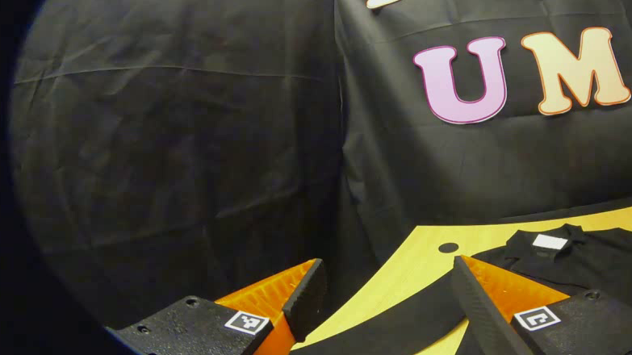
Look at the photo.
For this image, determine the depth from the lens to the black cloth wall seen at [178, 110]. approx. 501 mm
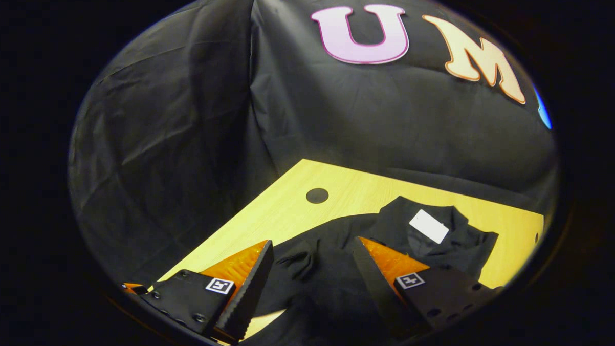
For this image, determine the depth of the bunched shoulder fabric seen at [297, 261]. approx. 233 mm
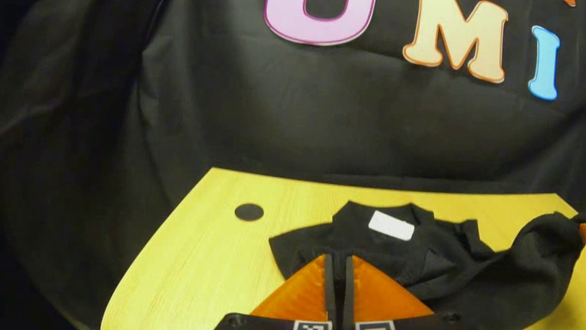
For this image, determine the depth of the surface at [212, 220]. approx. 361 mm
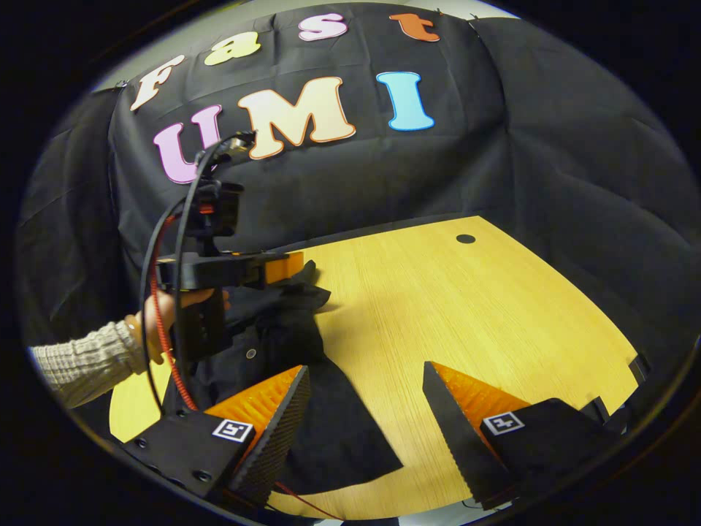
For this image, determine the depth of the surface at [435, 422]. approx. 208 mm
